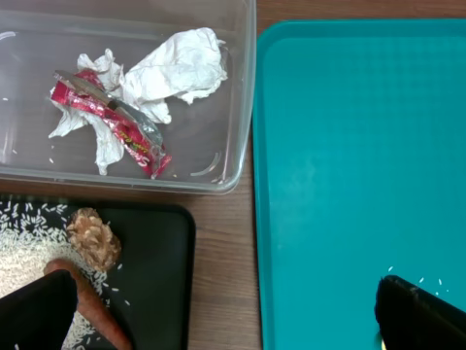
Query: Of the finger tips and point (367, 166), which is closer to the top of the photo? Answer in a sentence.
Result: Point (367, 166) is nearer the top of the photo than the finger tips.
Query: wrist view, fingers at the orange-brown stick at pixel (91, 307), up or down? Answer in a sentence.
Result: Per the wrist feed, pointing the jaws at the orange-brown stick at pixel (91, 307) needs a move down.
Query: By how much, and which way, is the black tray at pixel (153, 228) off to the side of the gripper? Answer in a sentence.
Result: Measured sideways from the fingers, the position of the black tray at pixel (153, 228) is 0.080 m to the left.
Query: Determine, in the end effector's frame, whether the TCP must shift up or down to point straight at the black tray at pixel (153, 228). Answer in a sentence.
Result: In the gripper's frame, the vertical direction toward the black tray at pixel (153, 228) is down.
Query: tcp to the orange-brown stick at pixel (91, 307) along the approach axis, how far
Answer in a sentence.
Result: Along the gripper's pointing direction, the orange-brown stick at pixel (91, 307) lies ahead of the fingertips by 0.153 m.
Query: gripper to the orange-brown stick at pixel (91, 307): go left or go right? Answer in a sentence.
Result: The side of the gripper that the orange-brown stick at pixel (91, 307) is on is the left.
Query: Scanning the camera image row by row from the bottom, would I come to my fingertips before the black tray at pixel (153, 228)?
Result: Yes.
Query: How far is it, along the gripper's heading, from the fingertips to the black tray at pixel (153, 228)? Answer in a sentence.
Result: The fingertips would draw level with the black tray at pixel (153, 228) after a forward move of 0.213 m.
